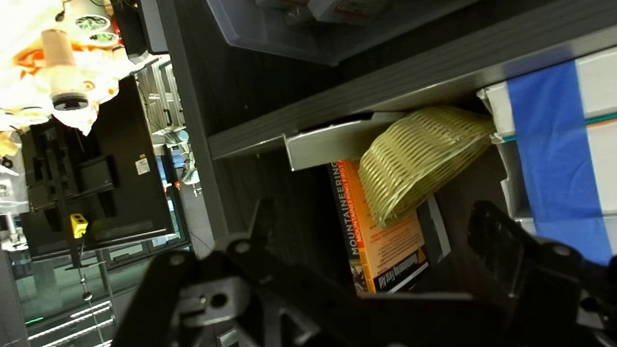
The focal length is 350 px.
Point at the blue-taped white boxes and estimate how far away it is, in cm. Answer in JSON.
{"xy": [559, 149], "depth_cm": 28.5}
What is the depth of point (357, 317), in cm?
7.6
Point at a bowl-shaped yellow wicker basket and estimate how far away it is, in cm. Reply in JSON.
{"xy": [419, 154], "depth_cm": 31.4}
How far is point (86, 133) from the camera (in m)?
1.30
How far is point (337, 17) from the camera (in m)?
0.46
